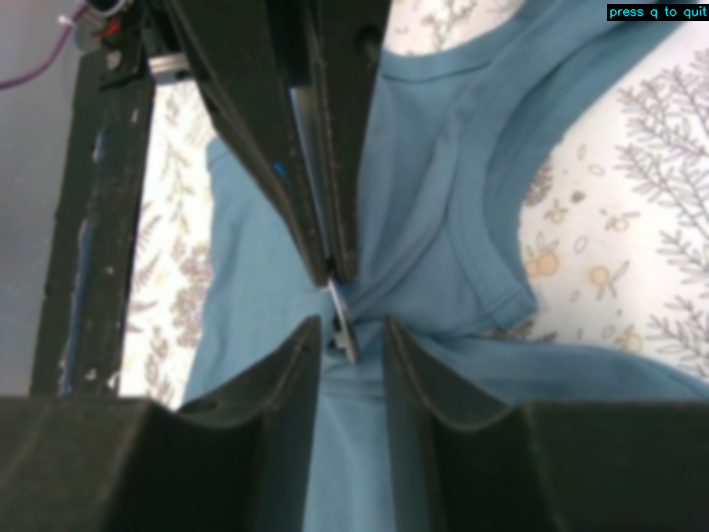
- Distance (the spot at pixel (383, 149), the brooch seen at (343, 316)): 124 millimetres
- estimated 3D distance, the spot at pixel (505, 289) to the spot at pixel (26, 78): 602 millimetres
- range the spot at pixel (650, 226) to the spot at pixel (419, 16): 191 millimetres
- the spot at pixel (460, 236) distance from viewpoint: 226 millimetres
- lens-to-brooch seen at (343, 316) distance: 153 millimetres
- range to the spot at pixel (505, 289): 211 millimetres
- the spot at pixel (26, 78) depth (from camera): 511 millimetres
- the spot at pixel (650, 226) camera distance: 202 millimetres
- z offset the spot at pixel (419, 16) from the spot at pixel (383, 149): 38 millimetres
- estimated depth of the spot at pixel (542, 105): 226 millimetres
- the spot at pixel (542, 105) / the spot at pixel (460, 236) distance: 81 millimetres
